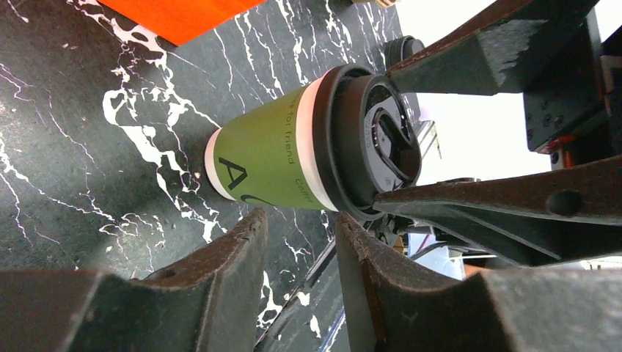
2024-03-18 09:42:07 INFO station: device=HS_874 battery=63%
depth of the green coffee cup at (263, 158)
=> 178 millimeters
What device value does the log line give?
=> The log line gives the device as HS_874.
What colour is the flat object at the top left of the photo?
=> Bright orange-red
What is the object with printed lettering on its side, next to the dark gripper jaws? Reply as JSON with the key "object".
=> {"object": "disposable coffee cup"}
Can you tell me which is farther away, the spot at pixel (417, 115) or the spot at pixel (89, 160)?
=> The spot at pixel (417, 115)
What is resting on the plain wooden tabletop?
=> The surface isn't plain wood; it is dark with white marble-like veins, and a paper cup with a lid is on it.
